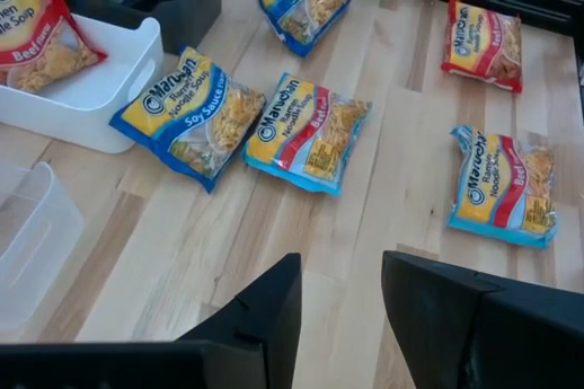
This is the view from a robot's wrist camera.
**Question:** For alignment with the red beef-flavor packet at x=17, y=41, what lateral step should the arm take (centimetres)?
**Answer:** 30.9 centimetres to the left

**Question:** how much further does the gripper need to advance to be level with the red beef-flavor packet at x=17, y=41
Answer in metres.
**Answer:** ~0.308 metres

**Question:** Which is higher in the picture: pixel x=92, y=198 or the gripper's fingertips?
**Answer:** pixel x=92, y=198

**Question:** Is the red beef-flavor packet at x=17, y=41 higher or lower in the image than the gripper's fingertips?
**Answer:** higher

